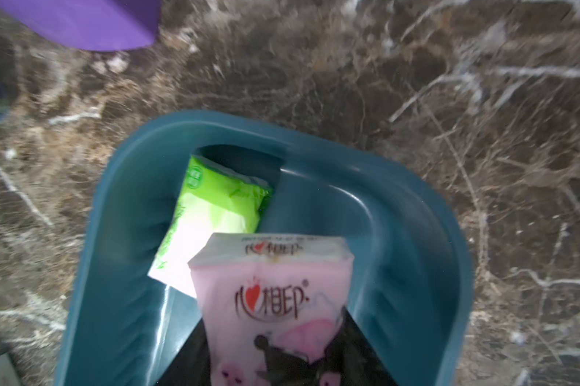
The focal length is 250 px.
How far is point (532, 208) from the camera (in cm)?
15.3
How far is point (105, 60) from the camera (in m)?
0.179
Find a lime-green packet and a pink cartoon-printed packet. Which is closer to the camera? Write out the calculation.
Lime-green packet: at (223, 198), depth ≈ 13.6 cm
Pink cartoon-printed packet: at (270, 281), depth ≈ 6.6 cm
Comparison: 6.6 < 13.6
Closer to the camera: pink cartoon-printed packet
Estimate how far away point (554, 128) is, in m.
0.150
